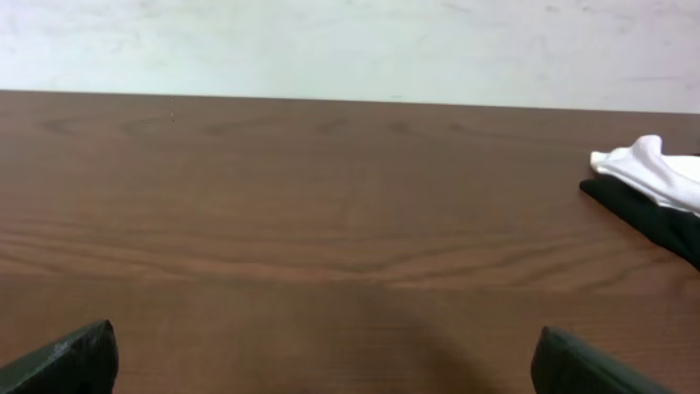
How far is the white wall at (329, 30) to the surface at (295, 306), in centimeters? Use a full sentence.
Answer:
The actual distance between the white wall at (329, 30) and the surface at (295, 306) is close to 38.8 cm.
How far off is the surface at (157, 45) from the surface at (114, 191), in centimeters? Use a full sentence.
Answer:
distance from the surface at (114, 191) to the surface at (157, 45) is roughly 25.8 cm
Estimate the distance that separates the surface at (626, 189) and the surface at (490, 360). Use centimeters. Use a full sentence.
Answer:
The distance of the surface at (626, 189) from the surface at (490, 360) is about 26.4 cm.
